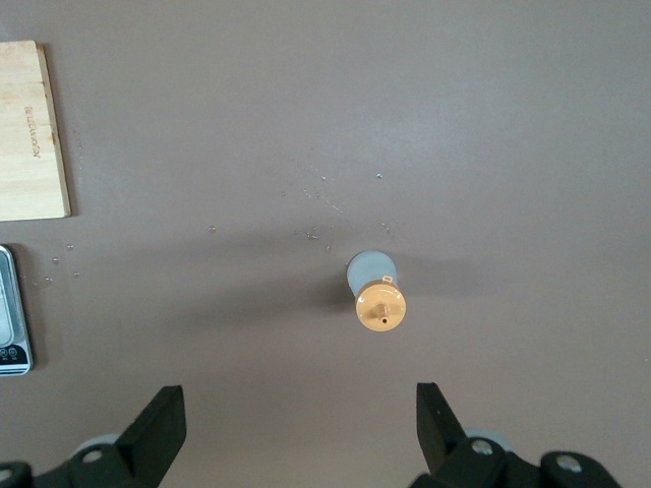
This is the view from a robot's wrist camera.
I want to know how far point (x=456, y=191) is from the camera.
A: 86.9 cm B: 35.3 cm C: 55.4 cm D: 22.5 cm
Answer: C: 55.4 cm
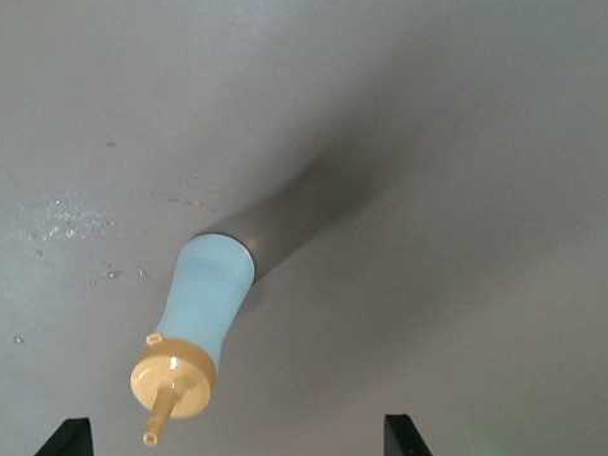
I want to know how far point (x=308, y=44) is from the camera.
A: 165.9 cm B: 78.1 cm C: 17.3 cm D: 36.8 cm
Answer: D: 36.8 cm
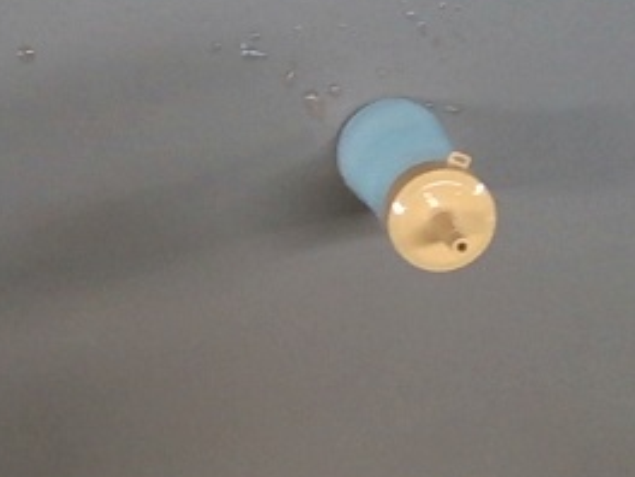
I want to know how far point (x=299, y=442) is from the camera.
A: 313.5 cm B: 68.2 cm C: 146.2 cm
Answer: B: 68.2 cm
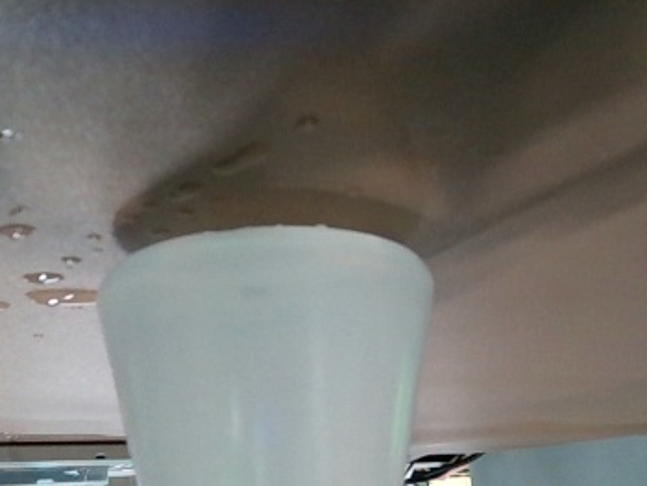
I want to know how far point (x=570, y=180) is from the camera.
A: 5.9 cm B: 12.6 cm
Answer: B: 12.6 cm
